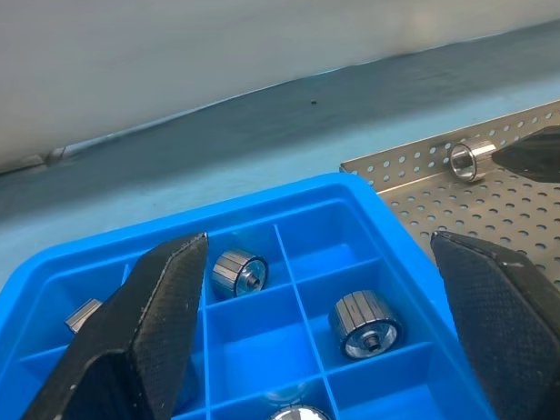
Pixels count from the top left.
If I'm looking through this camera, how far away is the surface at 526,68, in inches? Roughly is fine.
19 in
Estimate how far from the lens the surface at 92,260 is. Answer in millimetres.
234 mm
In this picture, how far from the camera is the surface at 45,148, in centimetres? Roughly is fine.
52 cm
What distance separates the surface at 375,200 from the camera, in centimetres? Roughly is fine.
22 cm
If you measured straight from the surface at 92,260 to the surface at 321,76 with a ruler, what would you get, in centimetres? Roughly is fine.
49 cm
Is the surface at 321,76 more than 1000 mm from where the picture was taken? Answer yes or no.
no
